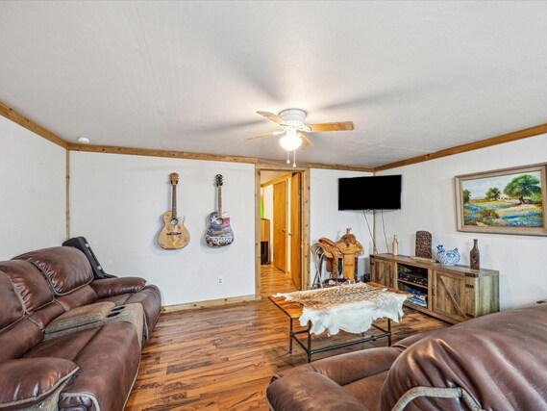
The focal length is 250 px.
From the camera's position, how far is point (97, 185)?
10.4ft

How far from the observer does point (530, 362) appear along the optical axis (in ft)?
1.84

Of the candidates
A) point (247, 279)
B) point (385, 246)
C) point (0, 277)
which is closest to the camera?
point (0, 277)

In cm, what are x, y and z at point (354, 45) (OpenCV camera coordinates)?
(43, -87, 137)

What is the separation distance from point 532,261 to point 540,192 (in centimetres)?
74

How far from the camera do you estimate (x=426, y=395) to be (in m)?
0.55

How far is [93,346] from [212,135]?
7.24ft

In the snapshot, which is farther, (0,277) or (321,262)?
(321,262)

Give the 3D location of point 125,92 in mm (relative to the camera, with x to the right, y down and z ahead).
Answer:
(-1133, -856, 1818)

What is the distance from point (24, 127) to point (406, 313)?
4.96 m

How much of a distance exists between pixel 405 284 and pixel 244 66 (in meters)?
3.82

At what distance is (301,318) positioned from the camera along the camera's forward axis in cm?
207

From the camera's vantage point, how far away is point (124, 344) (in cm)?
162

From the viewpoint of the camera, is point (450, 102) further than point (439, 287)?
No

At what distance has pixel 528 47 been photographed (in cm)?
145

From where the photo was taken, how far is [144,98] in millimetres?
1914

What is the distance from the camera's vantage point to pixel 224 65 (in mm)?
1518

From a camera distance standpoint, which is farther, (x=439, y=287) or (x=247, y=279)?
(x=247, y=279)

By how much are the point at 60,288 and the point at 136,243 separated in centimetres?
125

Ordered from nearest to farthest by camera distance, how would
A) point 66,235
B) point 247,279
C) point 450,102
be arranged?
point 450,102
point 66,235
point 247,279

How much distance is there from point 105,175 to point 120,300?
5.74 feet

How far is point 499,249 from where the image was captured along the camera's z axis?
3.11 meters

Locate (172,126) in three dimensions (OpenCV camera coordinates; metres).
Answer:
(-1.07, -0.82, 2.53)
